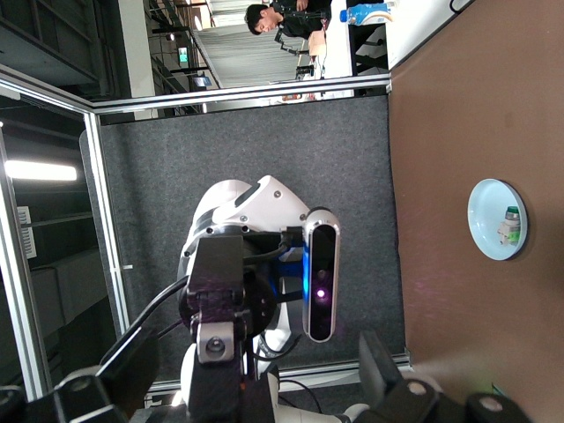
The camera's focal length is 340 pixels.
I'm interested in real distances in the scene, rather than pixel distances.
Q1. What's the as-the-crow-flies distance from the spot at pixel (221, 138) to the spot at pixel (148, 241)?
A1. 0.54 m.

Q2. What's the as-the-crow-flies distance from the spot at pixel (350, 361) to the spot at pixel (300, 367)?
A2. 0.22 m.

Q3. What's the as-the-crow-flies distance from the spot at pixel (355, 270) to the spot at pixel (405, 254)?
A3. 0.23 m.

Q4. Camera-to-spot at pixel (16, 241) range?
A4. 0.83 m.

Q5. Looking at this photo, what's the depth of the spot at pixel (148, 241)?
A5. 1.47 m.

Q6. how far away is the spot at pixel (350, 361) from the camera in this shot
A6. 1.50 m.

Q7. Please verify whether the lens is less than 0.66 m from the spot at pixel (355, 270).
A7. Nope.

